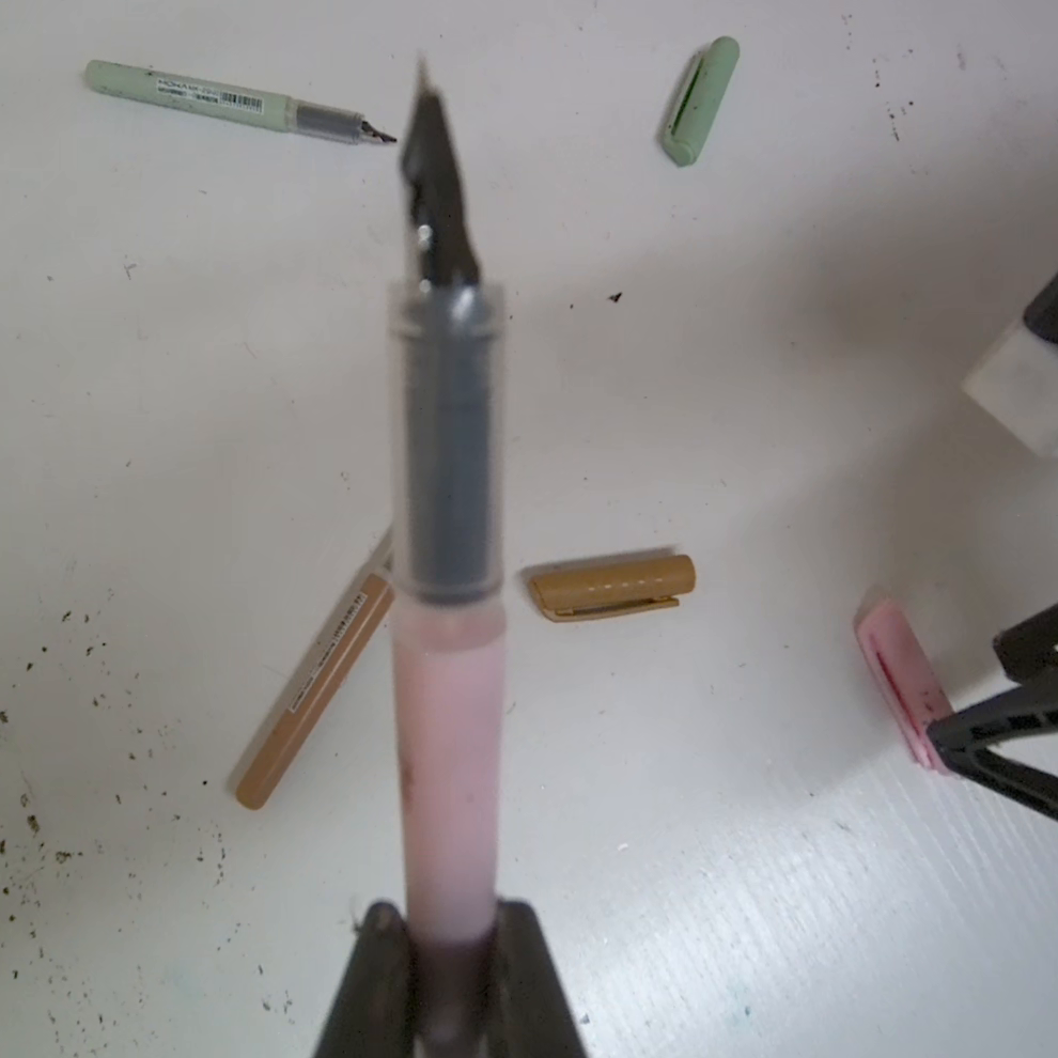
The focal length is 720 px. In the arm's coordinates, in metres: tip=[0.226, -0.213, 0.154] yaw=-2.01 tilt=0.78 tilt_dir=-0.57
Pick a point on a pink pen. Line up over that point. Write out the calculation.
Pink pen: pixel (446, 740)
Spot straight below the gripper: (452, 940)
Error right in the image ≈ -0.003 m
Error up in the image ≈ 0.024 m
Image right, in the arm's axes = (cos(yaw), sin(yaw)) = (cos(-2.01), sin(-2.01)) = (-0.425, -0.905)
Image up, in the arm's axes = (-sin(yaw), cos(yaw)) = (0.905, -0.425)
Move = error right · image right + error up · image up = -0.003 · (-0.425, -0.905) + 0.024 · (0.905, -0.425) = (0.023, -0.007) m
Goal = tip + move = (0.226, -0.213) + (0.023, -0.007) = (0.249, -0.220) m
Distance to move = √(0.023² + (-0.007)²) = 0.024 m
Already lined up (within 0.02 m)? 0.024 ≥ 0.02, so no
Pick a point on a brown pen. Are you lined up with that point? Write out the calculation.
Brown pen: pixel (317, 697)
Spot straight below the gripper: (452, 940)
Error right in the image ≈ -0.028 m
Error up in the image ≈ 0.043 m
Image right, in the arm's axes = (cos(yaw), sin(yaw)) = (cos(-2.01), sin(-2.01)) = (-0.425, -0.905)
Image up, in the arm's axes = (-sin(yaw), cos(yaw)) = (0.905, -0.425)
Move = error right · image right + error up · image up = -0.028 · (-0.425, -0.905) + 0.043 · (0.905, -0.425) = (0.051, 0.007) m
Goal = tip + move = (0.226, -0.213) + (0.051, 0.007) = (0.277, -0.206) m
Distance to move = √(0.051² + 0.007²) = 0.051 m
Lined up (within 0.02 m)? 0.051 ≥ 0.02, so no
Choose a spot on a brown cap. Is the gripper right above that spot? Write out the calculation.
Brown cap: pixel (611, 588)
Spot straight below the gripper: (452, 940)
Error right in the image ≈ 0.070 m
Error up in the image ≈ 0.076 m
Image right, in the arm's axes = (cos(yaw), sin(yaw)) = (cos(-2.01), sin(-2.01)) = (-0.425, -0.905)
Image up, in the arm's axes = (-sin(yaw), cos(yaw)) = (0.905, -0.425)
Move = error right · image right + error up · image up = 0.070 · (-0.425, -0.905) + 0.076 · (0.905, -0.425) = (0.039, -0.096) m
Goal = tip + move = (0.226, -0.213) + (0.039, -0.096) = (0.265, -0.309) m
Distance to move = √(0.039² + (-0.096)²) = 0.104 m
Lined up (within 0.02 m)? 0.104 ≥ 0.02, so no
